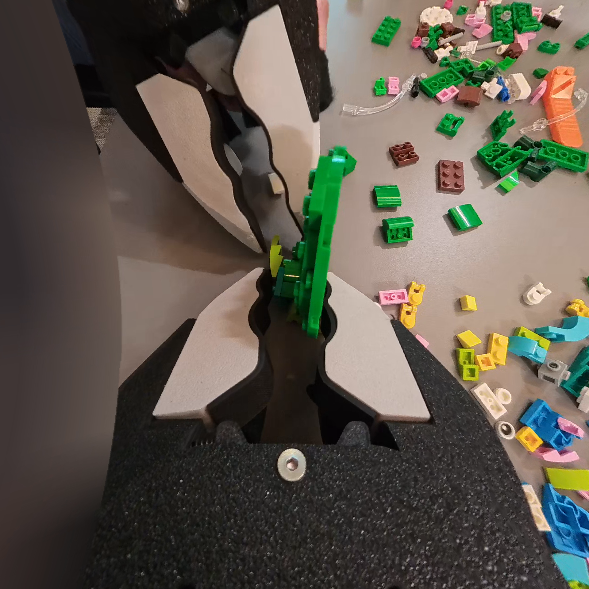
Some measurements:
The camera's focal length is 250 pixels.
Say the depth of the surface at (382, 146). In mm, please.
Estimated at 185 mm.
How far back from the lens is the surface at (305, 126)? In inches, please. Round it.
Maybe 4 in.
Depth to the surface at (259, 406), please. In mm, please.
I'd say 73 mm.
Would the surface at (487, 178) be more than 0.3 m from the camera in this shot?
no
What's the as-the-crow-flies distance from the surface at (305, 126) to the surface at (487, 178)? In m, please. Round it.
The distance is about 0.15 m.
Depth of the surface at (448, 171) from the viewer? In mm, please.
Around 171 mm.
